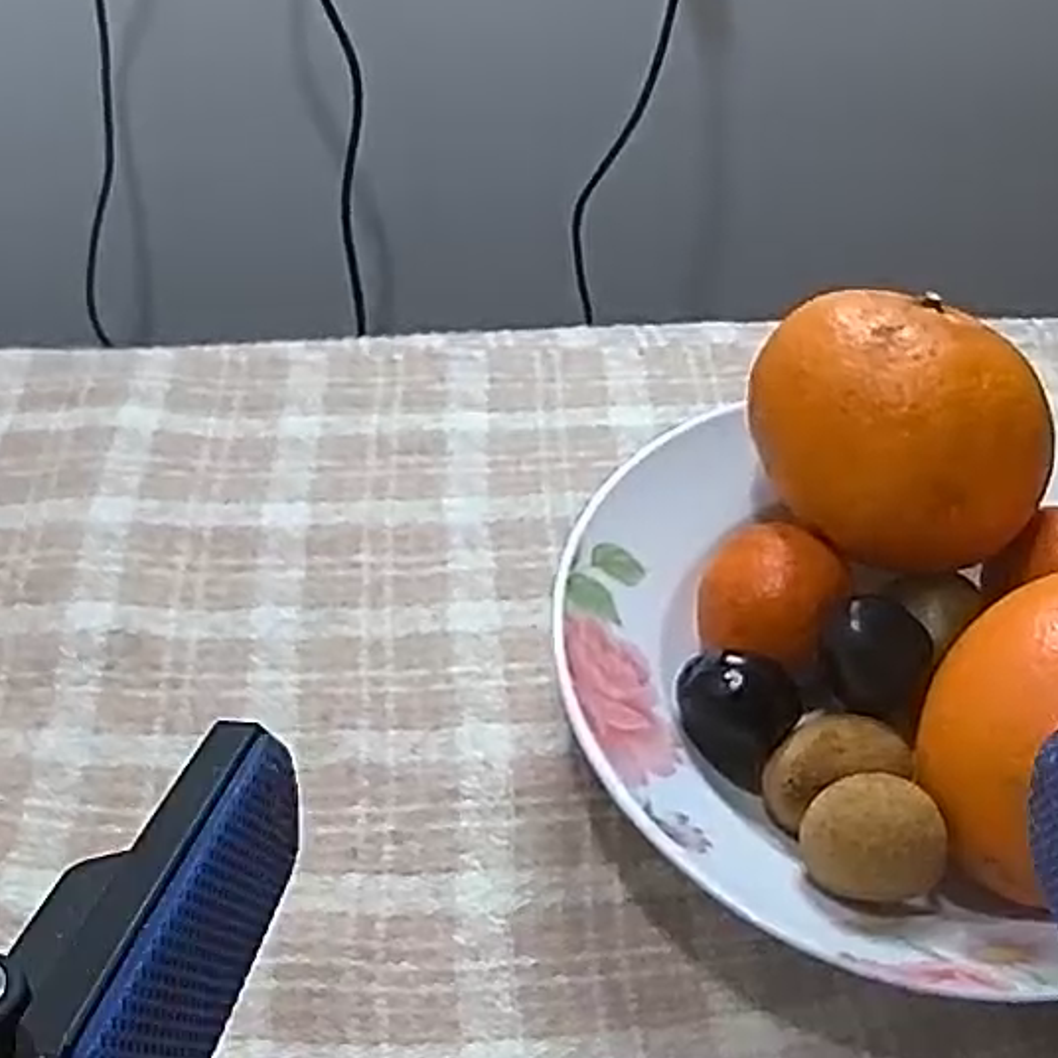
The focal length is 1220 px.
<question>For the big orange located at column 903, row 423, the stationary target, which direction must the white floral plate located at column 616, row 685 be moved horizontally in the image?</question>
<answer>Right</answer>
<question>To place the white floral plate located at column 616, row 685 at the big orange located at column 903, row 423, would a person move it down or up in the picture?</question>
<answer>Up</answer>
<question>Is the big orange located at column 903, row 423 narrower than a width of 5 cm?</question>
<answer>No</answer>
